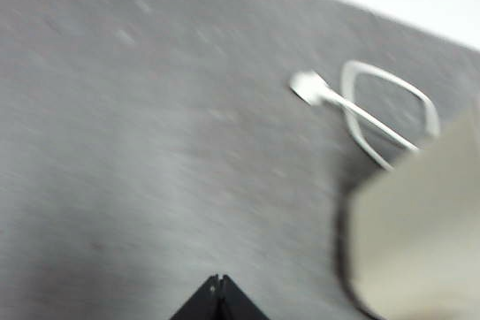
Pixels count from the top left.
**Question:** What lateral offset do the fingertips have to make up to be aligned with the toaster @ <424, 250>?
**Answer:** Right: 15.7 cm.

**Question:** Along the approach direction, how far is the toaster @ <424, 250> past the fingertips?
**Answer:** ~16.2 cm.

